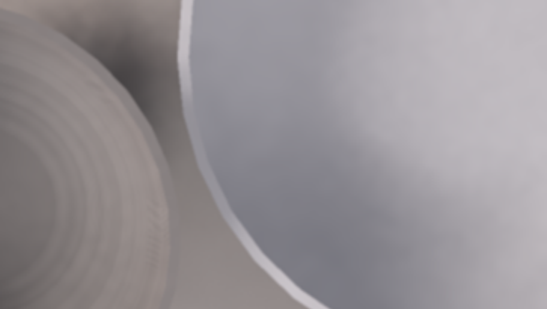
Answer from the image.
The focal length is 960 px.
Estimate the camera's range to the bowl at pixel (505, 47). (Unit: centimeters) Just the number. 29.9
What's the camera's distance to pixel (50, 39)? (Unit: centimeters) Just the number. 24.8
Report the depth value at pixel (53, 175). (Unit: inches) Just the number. 11.6
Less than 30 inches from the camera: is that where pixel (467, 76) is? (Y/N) Y
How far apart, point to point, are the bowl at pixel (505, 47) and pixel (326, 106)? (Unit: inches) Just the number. 2.3
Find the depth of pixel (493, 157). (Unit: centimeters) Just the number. 30.5
